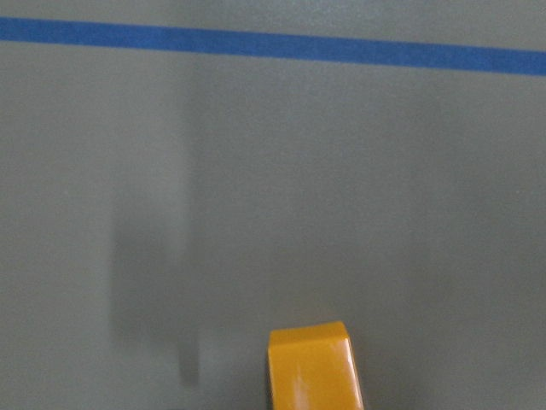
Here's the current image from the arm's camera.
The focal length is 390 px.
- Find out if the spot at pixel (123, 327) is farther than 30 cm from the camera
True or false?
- false
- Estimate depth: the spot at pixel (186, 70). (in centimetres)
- 16.6 cm
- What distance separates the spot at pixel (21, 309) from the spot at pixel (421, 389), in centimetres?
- 17.4 cm
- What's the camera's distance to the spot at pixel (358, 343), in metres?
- 0.166 m
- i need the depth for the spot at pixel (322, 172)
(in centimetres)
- 16.5 cm
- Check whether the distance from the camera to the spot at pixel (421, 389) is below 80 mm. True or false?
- false
